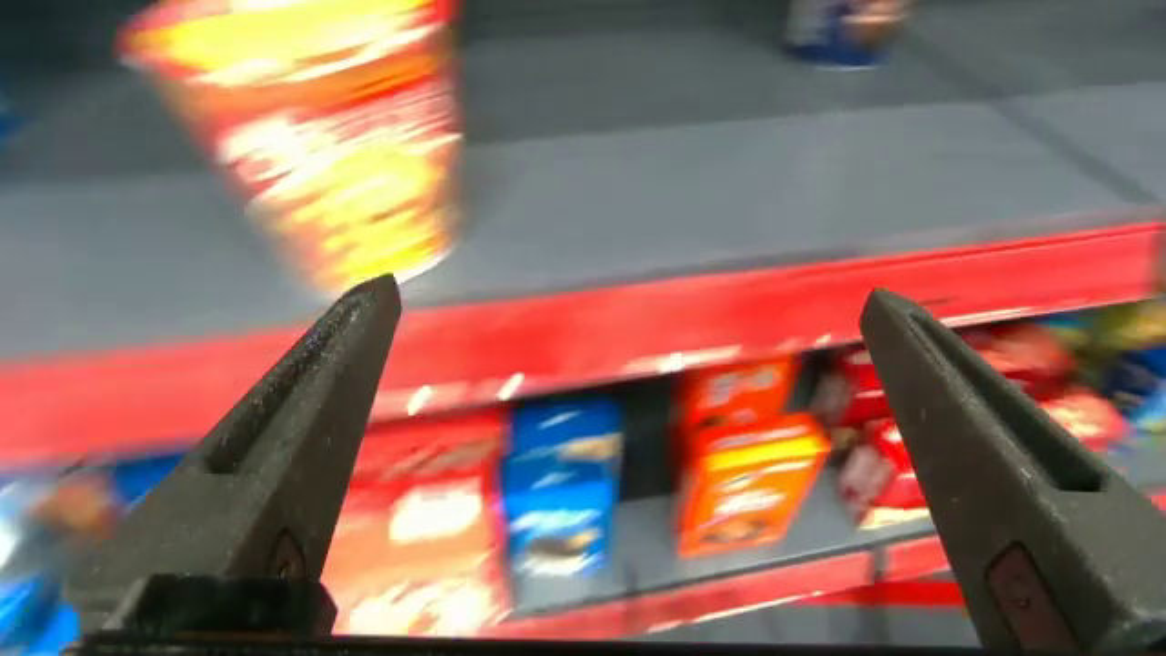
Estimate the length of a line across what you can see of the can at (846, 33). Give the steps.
Real span ≈ 6.8 cm
Opposite edges: (787, 33), (891, 33)
Span in pixels = 891 - 787 = 104 px
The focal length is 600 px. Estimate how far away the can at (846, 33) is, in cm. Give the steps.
Depth = focal length * real span / span in pixels = 600 * 6.8 / 104 = 39.2 cm
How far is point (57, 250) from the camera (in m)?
0.294
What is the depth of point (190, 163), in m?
0.343
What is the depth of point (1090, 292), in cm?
31.5
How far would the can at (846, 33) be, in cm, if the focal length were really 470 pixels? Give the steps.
Depth = focal length * real span / span in pixels = 470 * 6.8 / 104 = 30.7 cm
